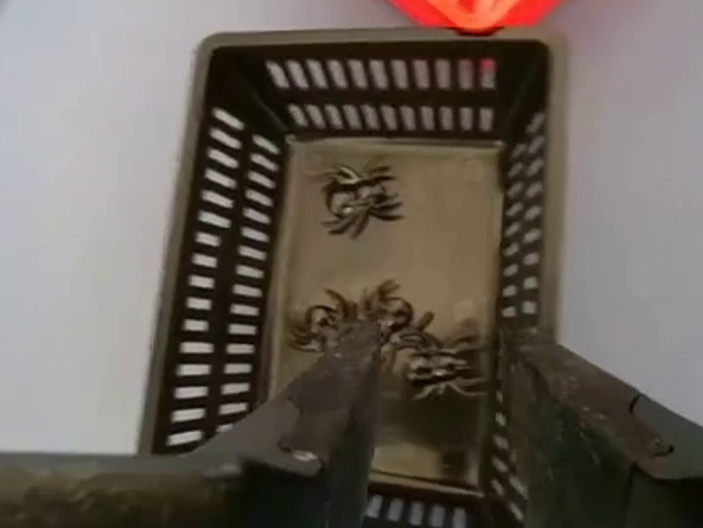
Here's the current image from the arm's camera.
Judging by eye, pixel (280, 260) is 8.3 inches from the camera.
The depth of pixel (499, 441) is 6.9 inches.
Pixel (491, 339) and pixel (280, 260) sit about 3.3 inches from each other.
